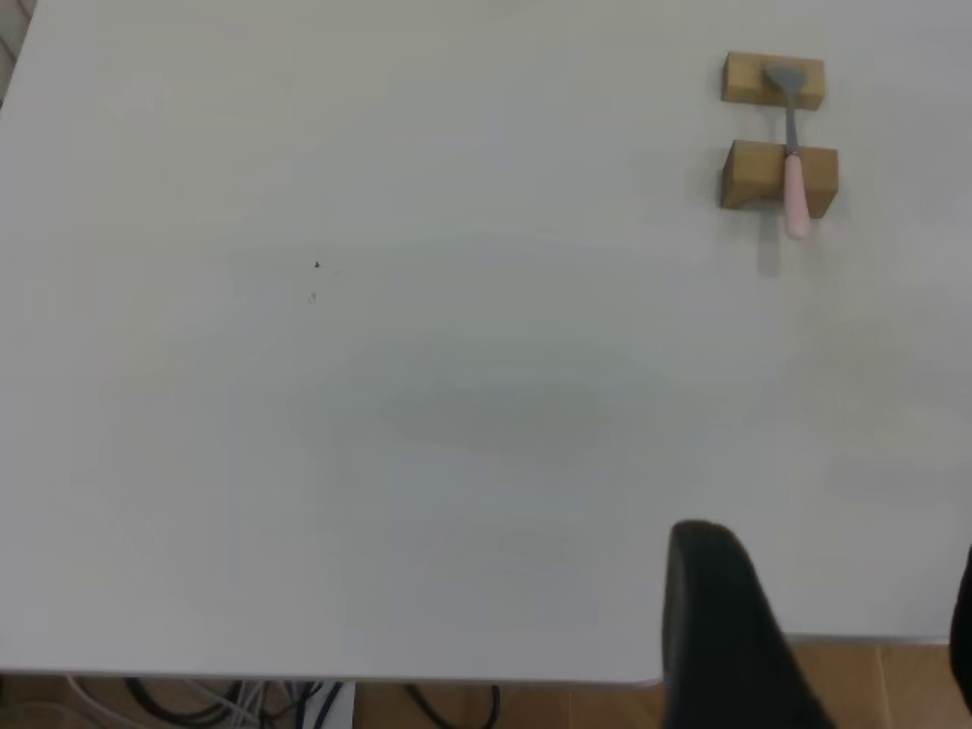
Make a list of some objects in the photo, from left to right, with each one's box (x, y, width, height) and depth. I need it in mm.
1. brown wooden block: [721, 52, 105, 57], 611 mm
2. brown wooden block: [721, 140, 117, 79], 549 mm
3. pink-handled metal spatula: [765, 65, 44, 173], 606 mm

